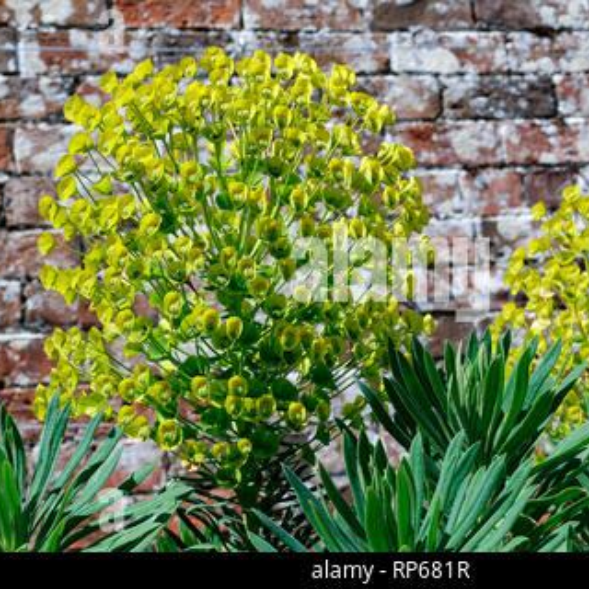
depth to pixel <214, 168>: 133.7 centimeters
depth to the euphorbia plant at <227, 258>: 125.0 centimeters
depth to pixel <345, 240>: 129.2 centimeters
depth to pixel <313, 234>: 128.5 centimeters
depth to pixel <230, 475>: 128.3 centimeters
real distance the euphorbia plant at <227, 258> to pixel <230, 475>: 23.0 centimeters
